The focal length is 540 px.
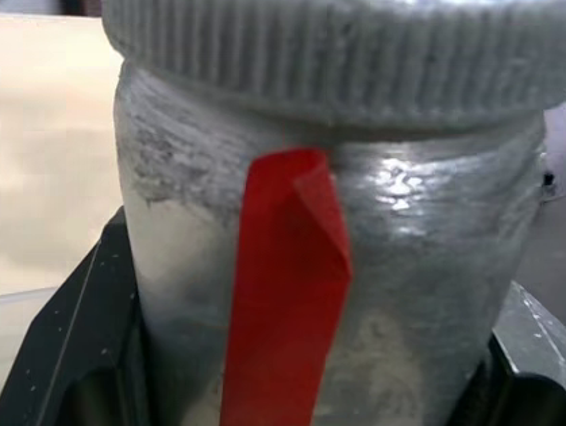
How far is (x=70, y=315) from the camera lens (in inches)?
2.44

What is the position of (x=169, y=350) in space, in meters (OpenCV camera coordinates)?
(-0.013, 0.016, 0.062)

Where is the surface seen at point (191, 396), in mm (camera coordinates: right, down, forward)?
(-11, 22, 63)

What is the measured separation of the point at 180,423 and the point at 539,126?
0.178ft

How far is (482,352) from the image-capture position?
0.065 meters

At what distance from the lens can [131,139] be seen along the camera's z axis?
57mm

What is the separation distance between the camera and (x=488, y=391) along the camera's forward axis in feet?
0.214

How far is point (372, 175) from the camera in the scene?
2.08 inches

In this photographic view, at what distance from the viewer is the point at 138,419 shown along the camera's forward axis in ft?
0.212

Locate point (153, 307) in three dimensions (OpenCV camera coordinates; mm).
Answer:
(-15, 11, 61)

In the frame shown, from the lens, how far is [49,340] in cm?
6.0

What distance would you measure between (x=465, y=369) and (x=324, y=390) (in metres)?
0.017

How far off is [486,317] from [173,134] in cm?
3.9

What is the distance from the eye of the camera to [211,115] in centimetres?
5.2

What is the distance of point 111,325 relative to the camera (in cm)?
6.1
